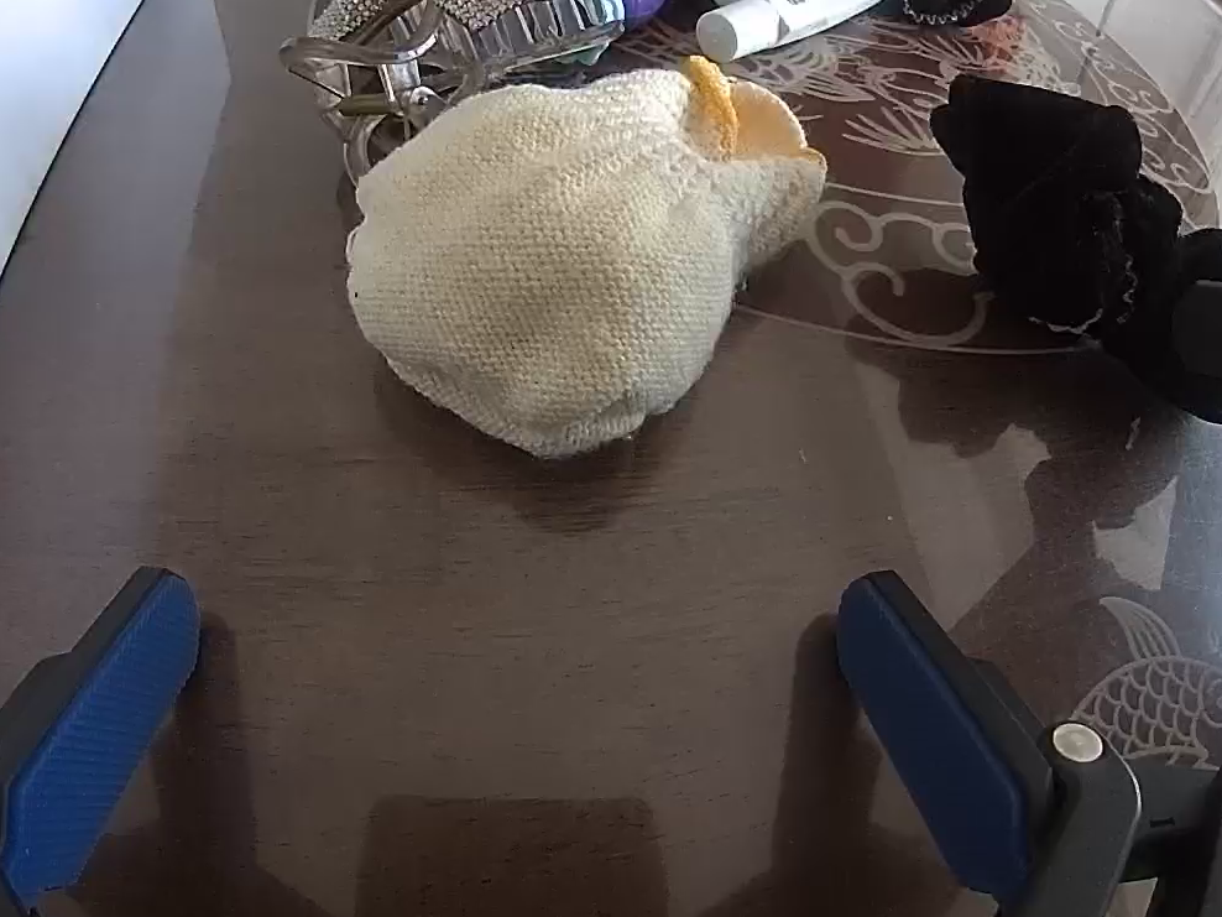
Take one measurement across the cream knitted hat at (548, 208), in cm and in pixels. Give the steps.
Actual size ≈ 6.0 cm
Endpoints: (433, 122), (720, 336)
Apparent size = √((720 − 433)² + (336 − 122)²) = 358 px
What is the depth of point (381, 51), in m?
0.15
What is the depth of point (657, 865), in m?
0.09
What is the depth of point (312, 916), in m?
0.09
